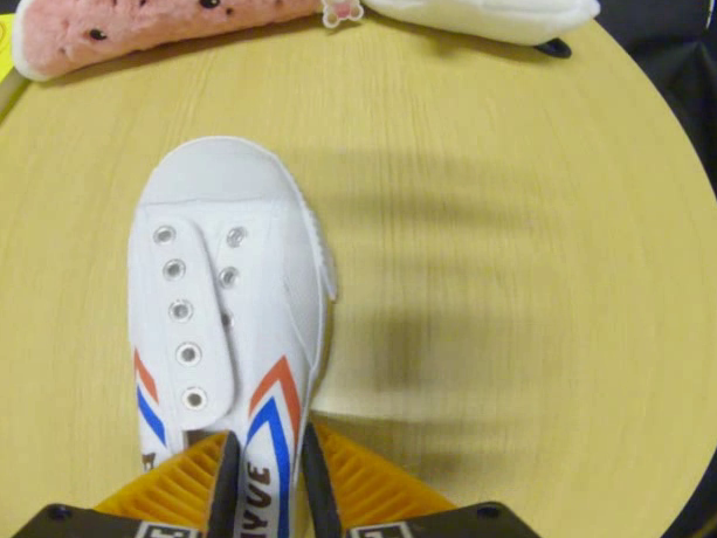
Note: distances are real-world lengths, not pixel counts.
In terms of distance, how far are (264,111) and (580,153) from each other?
8.30 inches

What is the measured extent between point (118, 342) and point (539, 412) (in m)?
0.214

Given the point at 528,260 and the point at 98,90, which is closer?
the point at 528,260

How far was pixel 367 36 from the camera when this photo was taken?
0.247 meters

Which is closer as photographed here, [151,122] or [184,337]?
[184,337]

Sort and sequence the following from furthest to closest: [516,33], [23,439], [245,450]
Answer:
[516,33]
[23,439]
[245,450]

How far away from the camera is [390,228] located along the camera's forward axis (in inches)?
7.30

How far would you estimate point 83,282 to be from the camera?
173 mm

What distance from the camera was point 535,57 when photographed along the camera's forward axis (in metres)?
0.245

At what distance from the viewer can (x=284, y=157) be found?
0.663 feet

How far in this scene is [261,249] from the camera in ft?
0.454

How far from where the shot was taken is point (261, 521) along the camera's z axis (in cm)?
10.3

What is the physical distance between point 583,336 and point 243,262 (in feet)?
0.555

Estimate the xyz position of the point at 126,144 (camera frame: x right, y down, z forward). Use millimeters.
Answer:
(-152, -98, 206)

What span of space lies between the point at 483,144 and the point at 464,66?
0.091 meters

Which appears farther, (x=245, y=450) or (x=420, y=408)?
(x=420, y=408)

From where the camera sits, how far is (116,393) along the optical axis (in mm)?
152

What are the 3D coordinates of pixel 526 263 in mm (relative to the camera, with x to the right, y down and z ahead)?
(87, -3, 179)

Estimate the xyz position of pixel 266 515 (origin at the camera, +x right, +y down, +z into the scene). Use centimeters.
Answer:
(-2.7, 10.2, 10.4)

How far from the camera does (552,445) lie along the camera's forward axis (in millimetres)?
147

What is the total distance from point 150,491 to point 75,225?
19.3 cm

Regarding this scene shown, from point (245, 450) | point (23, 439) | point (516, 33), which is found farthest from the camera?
point (516, 33)

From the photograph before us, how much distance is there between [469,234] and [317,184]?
0.084 metres
